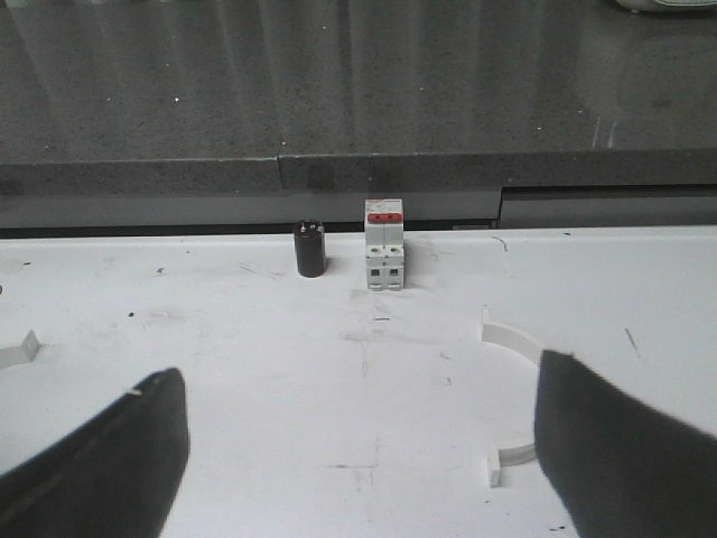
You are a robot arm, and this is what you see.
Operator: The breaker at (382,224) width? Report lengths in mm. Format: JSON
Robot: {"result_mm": 34}
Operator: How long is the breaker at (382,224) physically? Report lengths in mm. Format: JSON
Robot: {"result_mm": 84}
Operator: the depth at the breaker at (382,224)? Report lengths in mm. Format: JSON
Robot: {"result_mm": 494}
